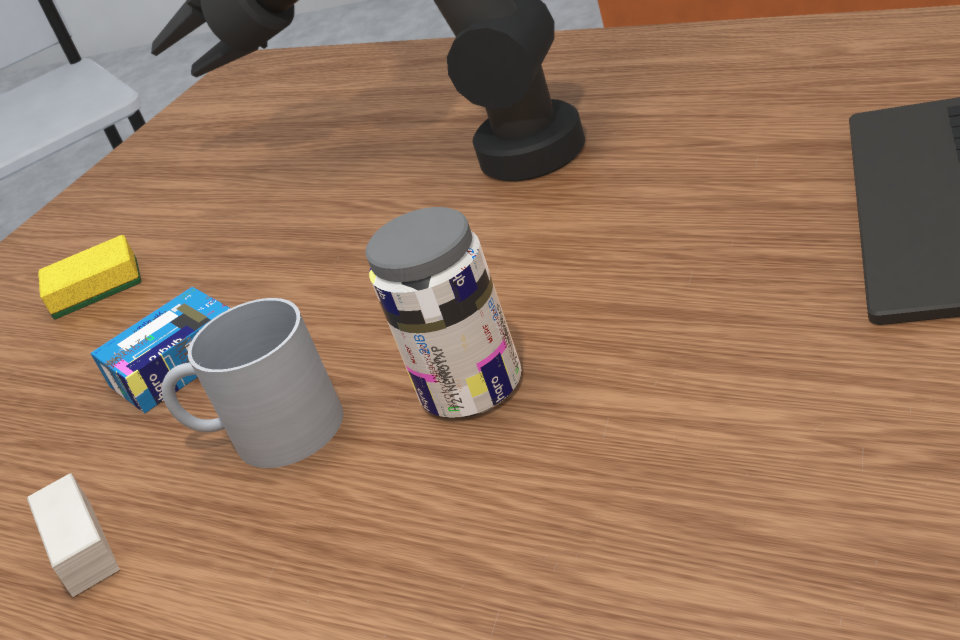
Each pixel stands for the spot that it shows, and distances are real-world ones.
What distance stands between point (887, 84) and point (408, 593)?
68.3 centimetres

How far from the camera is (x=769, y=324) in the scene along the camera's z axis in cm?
91.5

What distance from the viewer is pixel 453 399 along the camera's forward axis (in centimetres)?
91.0

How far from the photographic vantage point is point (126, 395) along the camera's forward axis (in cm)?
106.9

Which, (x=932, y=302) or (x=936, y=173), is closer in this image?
(x=932, y=302)

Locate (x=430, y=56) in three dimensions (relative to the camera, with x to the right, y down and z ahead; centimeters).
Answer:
(-6.1, -32.6, 152.5)

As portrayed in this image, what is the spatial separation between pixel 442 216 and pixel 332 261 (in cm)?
31.2

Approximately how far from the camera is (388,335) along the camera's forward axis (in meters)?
1.047

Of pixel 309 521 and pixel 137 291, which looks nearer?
pixel 309 521

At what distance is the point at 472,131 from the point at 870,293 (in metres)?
0.549

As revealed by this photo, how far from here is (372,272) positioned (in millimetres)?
886

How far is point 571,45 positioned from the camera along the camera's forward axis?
1430mm

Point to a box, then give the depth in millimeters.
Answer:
[155,348], 1058 millimeters

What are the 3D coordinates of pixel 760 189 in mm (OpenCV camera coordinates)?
(243, -113, 1068)

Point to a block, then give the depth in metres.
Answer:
(72,535), 0.889 metres

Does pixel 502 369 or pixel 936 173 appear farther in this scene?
pixel 936 173

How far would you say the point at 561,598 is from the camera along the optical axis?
0.757 m

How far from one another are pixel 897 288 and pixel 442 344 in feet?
1.083

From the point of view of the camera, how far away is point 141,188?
1.446 meters
